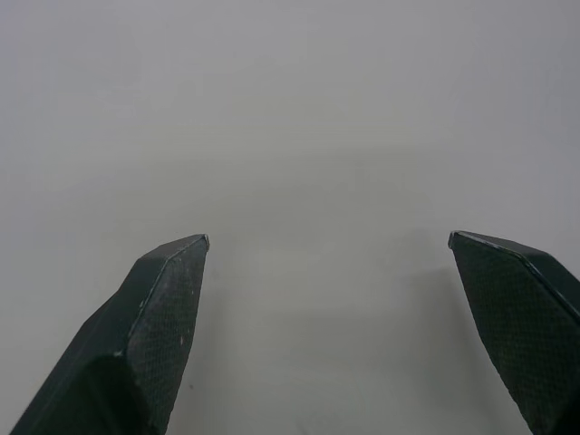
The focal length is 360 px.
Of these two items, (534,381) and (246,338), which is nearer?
(534,381)

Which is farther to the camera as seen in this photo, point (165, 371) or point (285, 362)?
point (285, 362)

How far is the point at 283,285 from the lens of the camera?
10.9cm

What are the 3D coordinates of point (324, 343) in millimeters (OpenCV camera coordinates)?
(10, 35, 101)

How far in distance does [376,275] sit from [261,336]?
0.039 m

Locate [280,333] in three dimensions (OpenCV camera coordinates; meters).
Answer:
(-0.003, 0.033, 0.103)

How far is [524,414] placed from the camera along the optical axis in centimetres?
6.9

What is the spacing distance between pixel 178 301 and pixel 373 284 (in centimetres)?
5.8

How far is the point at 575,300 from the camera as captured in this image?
0.200 feet

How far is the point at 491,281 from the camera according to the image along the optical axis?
81 millimetres

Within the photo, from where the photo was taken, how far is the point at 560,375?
0.199 ft

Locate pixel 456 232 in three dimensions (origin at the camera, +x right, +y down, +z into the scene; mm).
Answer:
(45, 4, 97)

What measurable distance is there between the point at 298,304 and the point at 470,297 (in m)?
0.047

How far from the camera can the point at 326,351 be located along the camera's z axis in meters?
0.099

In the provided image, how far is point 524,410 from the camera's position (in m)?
0.069

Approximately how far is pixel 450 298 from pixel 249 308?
0.188ft

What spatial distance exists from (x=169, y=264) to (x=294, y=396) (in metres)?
0.050

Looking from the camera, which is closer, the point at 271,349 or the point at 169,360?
the point at 169,360

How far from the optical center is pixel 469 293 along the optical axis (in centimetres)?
9.1

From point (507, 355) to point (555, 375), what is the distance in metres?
0.013

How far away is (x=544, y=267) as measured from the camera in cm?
6.8
